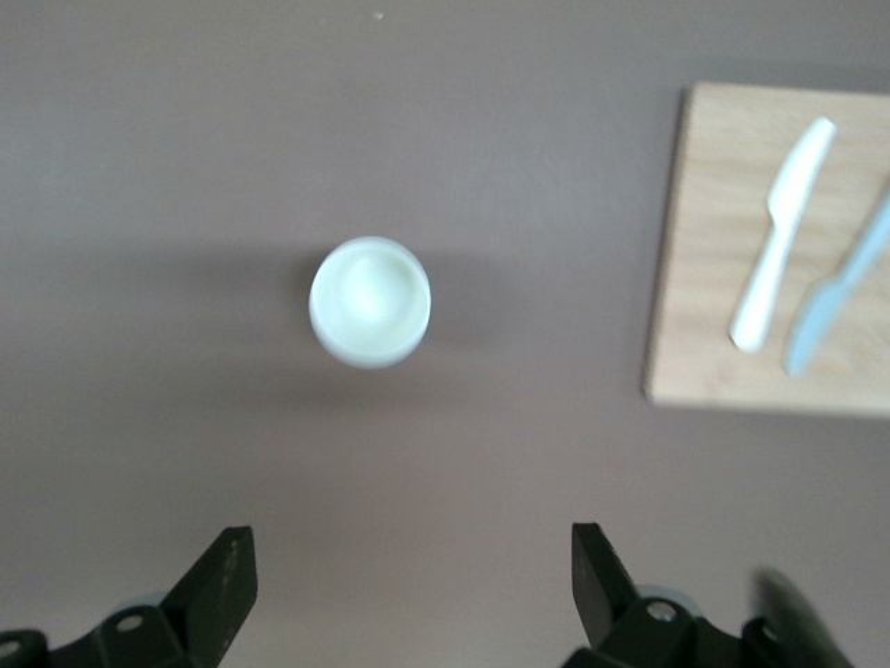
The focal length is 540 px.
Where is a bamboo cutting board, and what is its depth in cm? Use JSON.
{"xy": [740, 131], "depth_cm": 38.5}
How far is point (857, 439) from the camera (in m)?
0.450
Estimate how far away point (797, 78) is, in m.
0.392
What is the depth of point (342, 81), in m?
0.384
